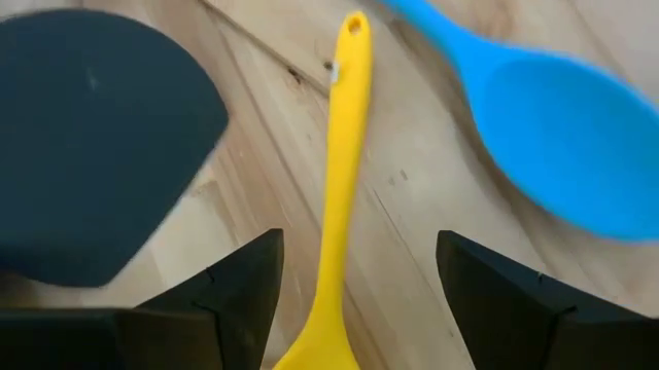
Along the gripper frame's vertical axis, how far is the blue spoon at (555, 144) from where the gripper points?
2.6 centimetres up

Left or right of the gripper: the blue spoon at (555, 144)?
right

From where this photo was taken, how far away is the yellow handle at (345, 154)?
13.9 centimetres

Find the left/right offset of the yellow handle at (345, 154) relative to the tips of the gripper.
0.4 centimetres left

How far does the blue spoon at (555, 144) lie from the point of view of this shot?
12.9 centimetres

